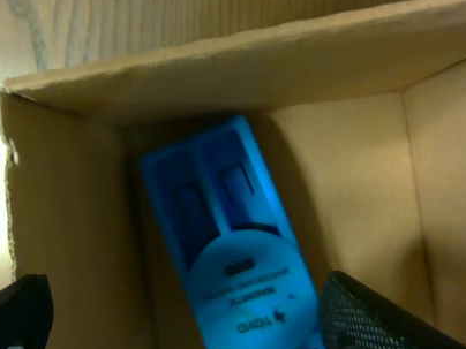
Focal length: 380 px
Operator question: how far should I jog the arm left/right and up/down to center on the box @ x=400, y=113? -> 10.1cm right, 2.1cm up
What is the forward (approach-axis) distance from the jaw tips to the box @ x=400, y=113? -> Approx. 9.5cm
